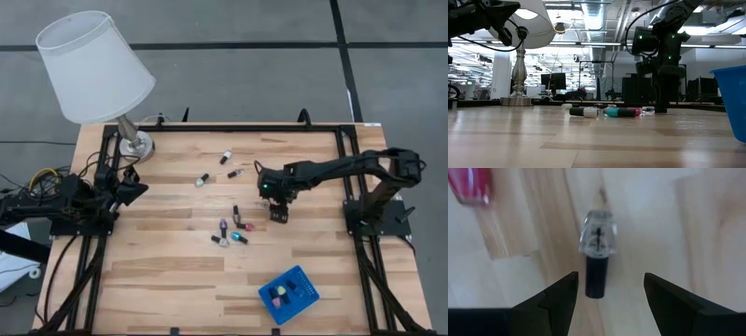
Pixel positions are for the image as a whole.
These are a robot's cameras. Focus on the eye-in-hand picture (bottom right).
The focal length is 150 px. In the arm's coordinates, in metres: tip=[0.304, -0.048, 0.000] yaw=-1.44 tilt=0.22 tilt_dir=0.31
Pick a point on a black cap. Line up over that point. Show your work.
Black cap: pixel (596, 278)
Where the gripper would land: (610, 273)
Gap right in the picture ≈ -0.011 m
Gap up in the picture ≈ -0.001 m
Picture right, in the arm's axes = (cos(yaw), sin(yaw)) = (cos(-1.44), sin(-1.44)) = (0.130, -0.991)
Picture up, in the arm's axes = (-sin(yaw), cos(yaw)) = (0.991, 0.130)
Move = gap right × picture right + gap up × picture up = -0.011 × (0.130, -0.991) + (-0.001) × (0.991, 0.130) = (-0.002, 0.011) m
Goal = tip + move = (0.304, -0.048) + (-0.002, 0.011) = (0.302, -0.037) m
Distance to move = √((-0.002)² + 0.011²) = 0.011 m
Lined up before moving (within 0.02 m)? 0.011 < 0.02, so yes
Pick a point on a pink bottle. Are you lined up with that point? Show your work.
Pink bottle: pixel (472, 184)
Where the gripper would land: (610, 273)
Gap right in the picture ≈ -0.097 m
Gap up in the picture ≈ 0.064 m
Picture right, in the arm's axes = (cos(yaw), sin(yaw)) = (cos(-1.44), sin(-1.44)) = (0.130, -0.991)
Picture up, in the arm's axes = (-sin(yaw), cos(yaw)) = (0.991, 0.130)
Move = gap right × picture right + gap up × picture up = -0.097 × (0.130, -0.991) + 0.064 × (0.991, 0.130) = (0.051, 0.104) m
Goal = tip + move = (0.304, -0.048) + (0.051, 0.104) = (0.355, 0.056) m
Distance to move = √(0.051² + 0.104²) = 0.116 m
Lined up (within 0.02 m)? 0.116 ≥ 0.02, so no
